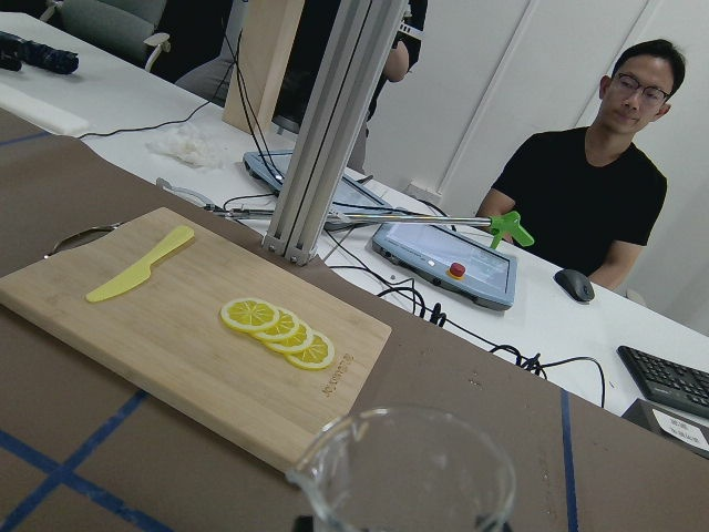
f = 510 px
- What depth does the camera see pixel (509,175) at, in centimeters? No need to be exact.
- Around 162 centimeters
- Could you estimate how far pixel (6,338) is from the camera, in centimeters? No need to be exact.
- Around 43 centimeters
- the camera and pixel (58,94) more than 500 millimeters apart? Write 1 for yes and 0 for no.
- 1
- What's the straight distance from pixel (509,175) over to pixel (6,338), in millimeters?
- Around 1468 millimeters
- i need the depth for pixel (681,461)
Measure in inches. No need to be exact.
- Around 25 inches
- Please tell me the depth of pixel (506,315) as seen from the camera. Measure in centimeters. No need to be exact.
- Around 99 centimeters
